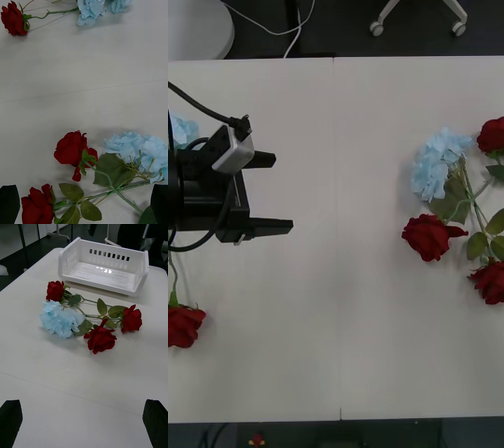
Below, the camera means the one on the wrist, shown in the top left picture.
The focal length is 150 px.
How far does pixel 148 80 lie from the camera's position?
424mm

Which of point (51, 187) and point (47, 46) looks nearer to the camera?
point (51, 187)

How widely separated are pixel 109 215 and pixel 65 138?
0.188 m

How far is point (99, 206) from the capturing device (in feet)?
1.043

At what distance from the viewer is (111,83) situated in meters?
0.425

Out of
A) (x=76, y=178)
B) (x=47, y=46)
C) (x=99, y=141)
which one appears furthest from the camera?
(x=47, y=46)

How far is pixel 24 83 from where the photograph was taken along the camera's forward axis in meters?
0.437

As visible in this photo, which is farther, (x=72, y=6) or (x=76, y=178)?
(x=72, y=6)

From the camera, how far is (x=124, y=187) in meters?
0.328

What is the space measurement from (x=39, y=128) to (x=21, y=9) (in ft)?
1.538

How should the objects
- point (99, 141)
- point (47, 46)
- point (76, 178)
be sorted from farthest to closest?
1. point (47, 46)
2. point (99, 141)
3. point (76, 178)

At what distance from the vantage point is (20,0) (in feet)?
1.882

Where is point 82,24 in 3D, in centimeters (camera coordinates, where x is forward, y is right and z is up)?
(50.7, -0.6, 29.3)

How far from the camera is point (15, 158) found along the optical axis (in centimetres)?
36.2

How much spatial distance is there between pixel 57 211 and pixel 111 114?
25.9cm

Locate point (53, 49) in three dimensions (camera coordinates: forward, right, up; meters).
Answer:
(0.479, -0.097, 0.200)

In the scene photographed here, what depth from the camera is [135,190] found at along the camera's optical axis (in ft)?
1.069

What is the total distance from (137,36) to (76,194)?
0.489 metres

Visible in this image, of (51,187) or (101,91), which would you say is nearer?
(51,187)

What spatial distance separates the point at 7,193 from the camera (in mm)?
88

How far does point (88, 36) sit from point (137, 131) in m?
0.338

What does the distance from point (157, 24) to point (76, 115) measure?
1.341 ft

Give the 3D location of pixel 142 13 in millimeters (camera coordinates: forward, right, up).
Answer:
(518, 201, 336)
